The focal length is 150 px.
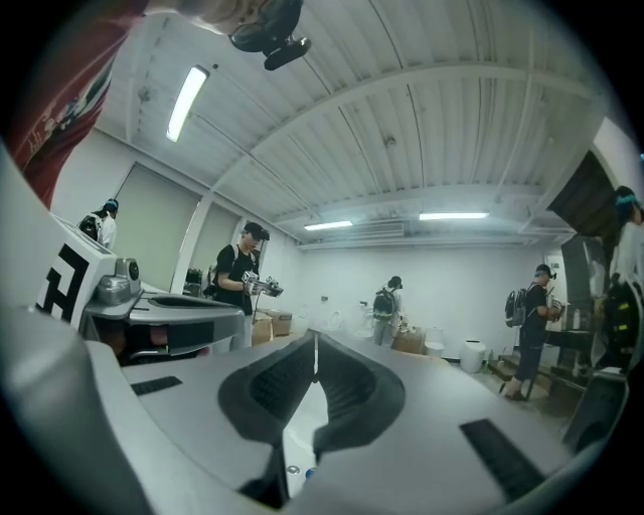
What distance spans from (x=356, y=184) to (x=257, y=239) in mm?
1865

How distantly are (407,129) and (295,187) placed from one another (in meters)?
2.01

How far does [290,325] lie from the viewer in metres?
3.38

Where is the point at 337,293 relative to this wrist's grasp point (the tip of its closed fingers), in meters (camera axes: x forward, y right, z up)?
(3.932, 0.514, -0.887)

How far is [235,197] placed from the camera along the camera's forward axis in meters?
2.97

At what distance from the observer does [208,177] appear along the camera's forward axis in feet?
7.92

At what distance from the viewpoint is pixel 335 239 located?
4.10 m

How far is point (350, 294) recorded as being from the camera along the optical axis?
383.1cm

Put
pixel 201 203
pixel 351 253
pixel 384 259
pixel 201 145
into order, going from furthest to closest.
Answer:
1. pixel 351 253
2. pixel 384 259
3. pixel 201 203
4. pixel 201 145

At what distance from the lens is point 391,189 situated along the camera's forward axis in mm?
2195

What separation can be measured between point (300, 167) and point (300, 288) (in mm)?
3548

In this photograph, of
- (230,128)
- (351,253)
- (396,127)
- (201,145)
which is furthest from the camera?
(351,253)

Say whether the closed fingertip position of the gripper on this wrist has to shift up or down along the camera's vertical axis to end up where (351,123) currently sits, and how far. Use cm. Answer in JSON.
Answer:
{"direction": "up", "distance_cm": 155.1}

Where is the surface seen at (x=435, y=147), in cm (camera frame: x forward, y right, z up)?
(129.4, 138.2, 132.6)

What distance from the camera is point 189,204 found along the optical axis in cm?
239.7

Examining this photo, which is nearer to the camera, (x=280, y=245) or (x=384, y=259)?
(x=384, y=259)

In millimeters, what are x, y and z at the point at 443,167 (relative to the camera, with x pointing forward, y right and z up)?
(1505, 1660, 1221)

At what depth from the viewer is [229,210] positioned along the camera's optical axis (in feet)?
10.11

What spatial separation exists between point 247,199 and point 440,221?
14.038 feet

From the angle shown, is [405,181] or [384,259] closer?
[405,181]

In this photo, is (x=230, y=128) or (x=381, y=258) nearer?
(x=230, y=128)

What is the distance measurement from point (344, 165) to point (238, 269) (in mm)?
1931

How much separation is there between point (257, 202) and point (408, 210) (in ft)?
10.73

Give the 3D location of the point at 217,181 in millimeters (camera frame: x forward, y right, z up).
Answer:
(2316, -1861, 1424)

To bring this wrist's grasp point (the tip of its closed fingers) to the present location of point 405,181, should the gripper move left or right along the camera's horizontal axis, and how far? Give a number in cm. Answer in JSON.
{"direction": "right", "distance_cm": 130.9}

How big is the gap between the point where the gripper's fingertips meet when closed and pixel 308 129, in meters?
2.13

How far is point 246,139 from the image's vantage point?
165.9cm
